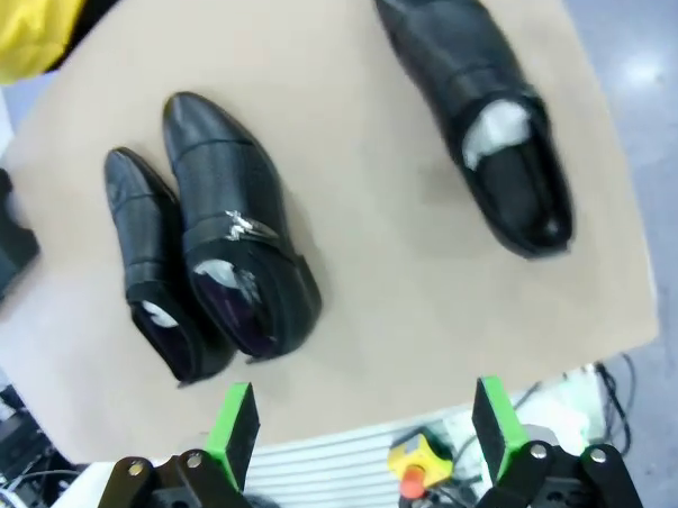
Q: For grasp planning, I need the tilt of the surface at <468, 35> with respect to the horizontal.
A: 36°.
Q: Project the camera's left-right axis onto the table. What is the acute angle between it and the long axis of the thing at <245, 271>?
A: 64°.
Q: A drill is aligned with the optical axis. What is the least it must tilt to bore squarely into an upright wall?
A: 65°.
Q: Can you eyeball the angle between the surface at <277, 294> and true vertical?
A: 36°.
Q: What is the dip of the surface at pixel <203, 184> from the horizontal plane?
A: 27°.
